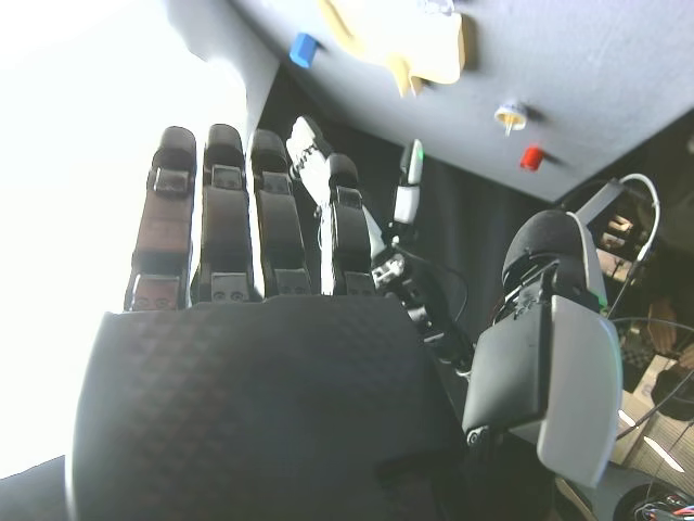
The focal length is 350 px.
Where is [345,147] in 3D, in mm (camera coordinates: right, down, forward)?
(-9, -369, 961)

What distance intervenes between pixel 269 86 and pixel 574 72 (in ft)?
2.081

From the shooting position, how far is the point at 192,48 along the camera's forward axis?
58.6cm

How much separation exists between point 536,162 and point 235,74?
59.9 cm

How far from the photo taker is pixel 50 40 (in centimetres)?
42.3

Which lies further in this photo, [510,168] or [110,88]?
[510,168]

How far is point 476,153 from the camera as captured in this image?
2.433 feet

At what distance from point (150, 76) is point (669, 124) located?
722 mm

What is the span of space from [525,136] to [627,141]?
0.155 m

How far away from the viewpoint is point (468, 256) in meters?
0.900

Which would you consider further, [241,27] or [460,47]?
[241,27]

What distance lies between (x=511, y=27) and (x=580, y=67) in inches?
3.26

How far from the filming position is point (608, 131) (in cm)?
41.6

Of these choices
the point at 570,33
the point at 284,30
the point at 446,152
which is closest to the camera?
the point at 570,33

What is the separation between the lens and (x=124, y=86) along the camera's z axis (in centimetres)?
52.6

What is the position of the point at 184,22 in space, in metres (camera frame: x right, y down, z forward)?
(-0.274, -0.430, 0.552)

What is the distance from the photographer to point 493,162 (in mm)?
740

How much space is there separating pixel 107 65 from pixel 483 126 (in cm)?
60.3

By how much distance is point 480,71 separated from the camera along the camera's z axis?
0.419 m

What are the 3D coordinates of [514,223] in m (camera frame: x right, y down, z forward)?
(0.431, -0.147, 0.890)

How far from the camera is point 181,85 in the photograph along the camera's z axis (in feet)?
1.975

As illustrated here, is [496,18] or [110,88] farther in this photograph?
[110,88]

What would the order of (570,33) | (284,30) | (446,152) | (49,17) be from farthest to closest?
(446,152) > (284,30) > (49,17) > (570,33)
